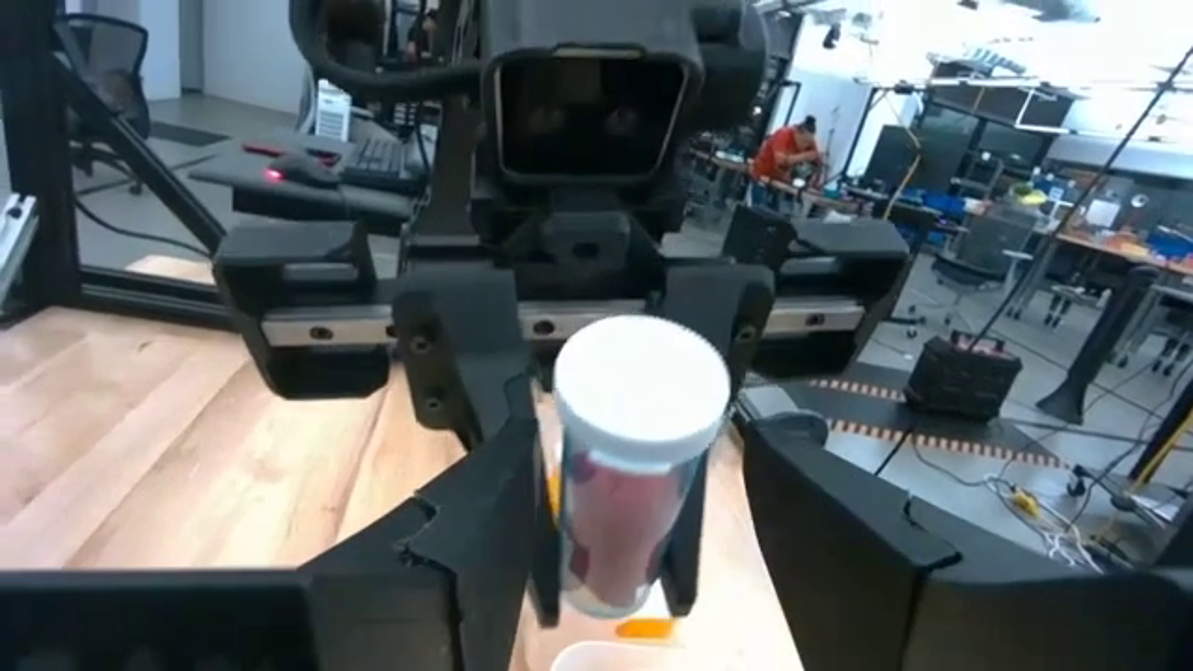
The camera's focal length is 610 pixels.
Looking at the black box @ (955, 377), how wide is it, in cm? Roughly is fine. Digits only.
48
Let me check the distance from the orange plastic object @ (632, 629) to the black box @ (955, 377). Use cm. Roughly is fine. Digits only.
326
